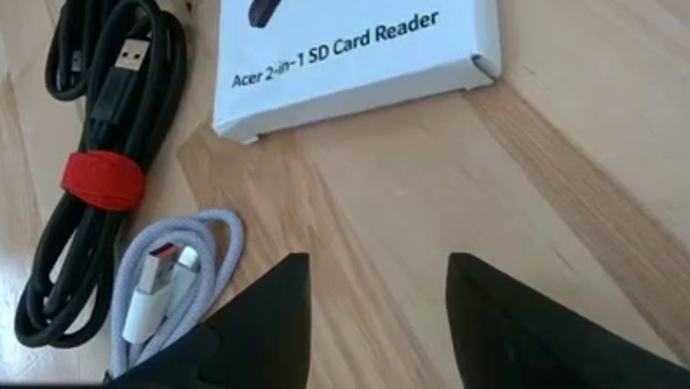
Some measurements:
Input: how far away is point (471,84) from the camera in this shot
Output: Looks like 135 mm.
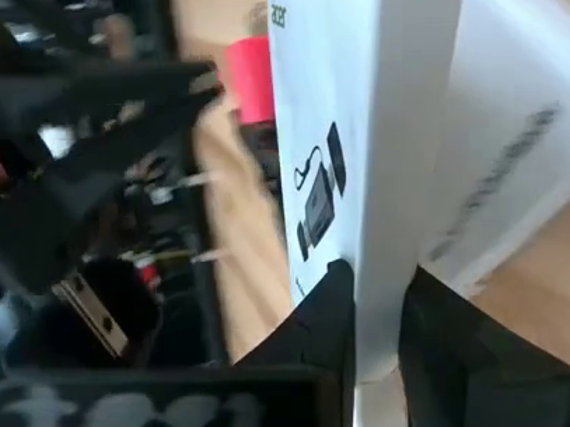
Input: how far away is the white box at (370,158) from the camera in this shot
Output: Looks like 72 mm.
